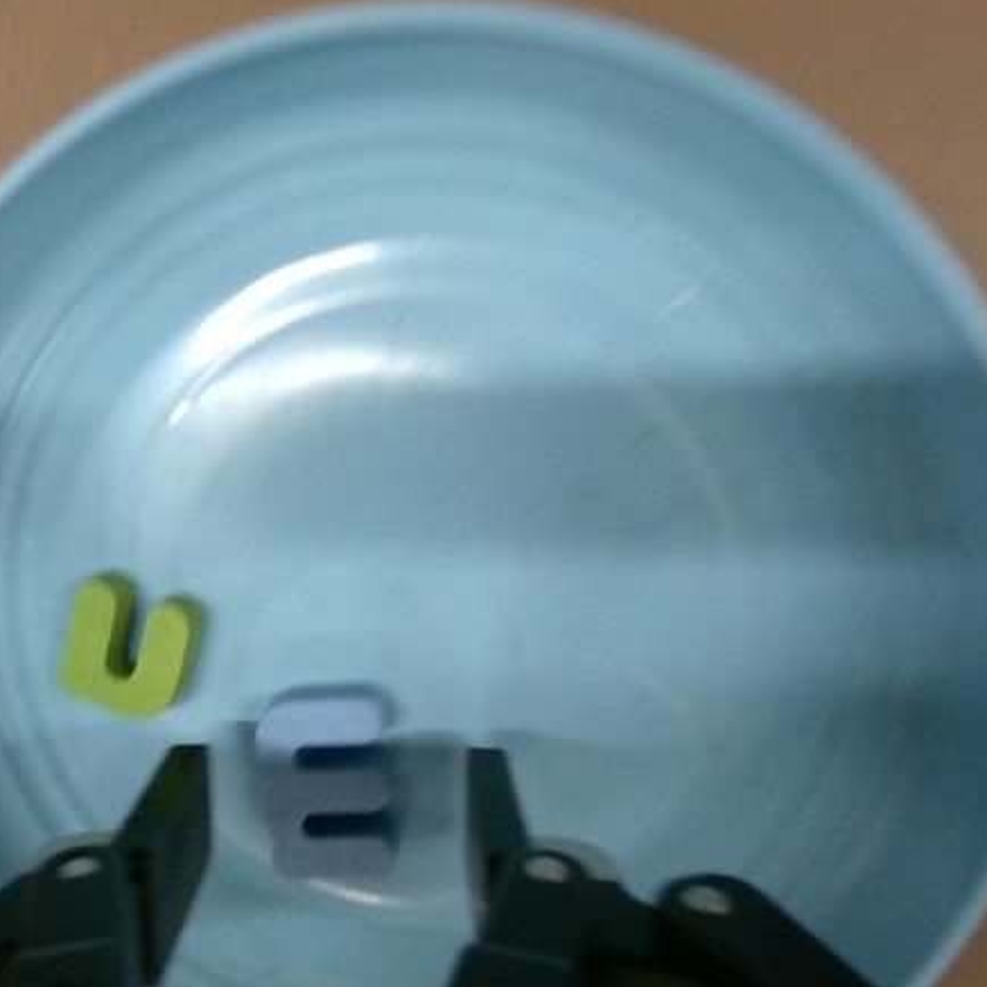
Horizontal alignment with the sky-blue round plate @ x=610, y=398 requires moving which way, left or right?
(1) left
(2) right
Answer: (2)
